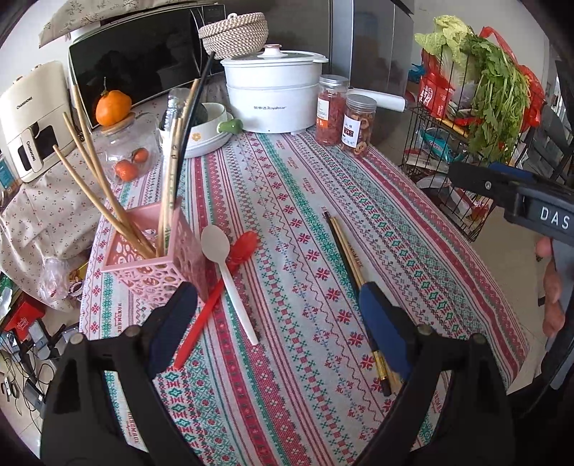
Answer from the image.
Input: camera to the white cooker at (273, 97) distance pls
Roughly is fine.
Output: 384 millimeters.
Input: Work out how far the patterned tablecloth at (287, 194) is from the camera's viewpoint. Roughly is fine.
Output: 342 millimeters.
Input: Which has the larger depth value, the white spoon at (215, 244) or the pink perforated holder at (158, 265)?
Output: The white spoon.
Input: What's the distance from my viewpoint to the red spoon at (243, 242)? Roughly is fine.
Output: 272 millimeters.
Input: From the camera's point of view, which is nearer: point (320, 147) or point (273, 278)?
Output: Point (273, 278).
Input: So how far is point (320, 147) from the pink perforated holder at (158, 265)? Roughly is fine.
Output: 383 millimeters.
